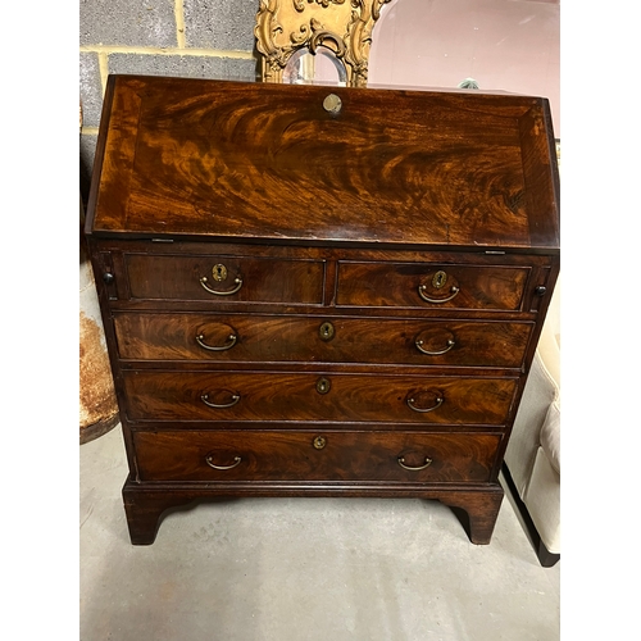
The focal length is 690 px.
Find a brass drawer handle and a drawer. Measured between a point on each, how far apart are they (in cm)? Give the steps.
Brass drawer handle: at (221, 292), depth ≈ 145.6 cm
Drawer: at (318, 340), depth ≈ 152.4 cm
Gap across the image ≈ 22.9 cm
Depth gap = 152.4 - 145.6 = 6.8 cm
Total distance = √(gap across the image² + depth gap²) = √(22.9² + 6.8²) = 23.9 cm
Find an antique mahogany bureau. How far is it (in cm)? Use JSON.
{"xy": [321, 287], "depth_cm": 146.7}
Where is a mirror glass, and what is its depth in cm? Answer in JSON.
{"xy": [314, 68], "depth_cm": 174.6}
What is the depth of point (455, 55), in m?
1.818
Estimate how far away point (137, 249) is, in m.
1.405
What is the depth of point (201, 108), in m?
1.487
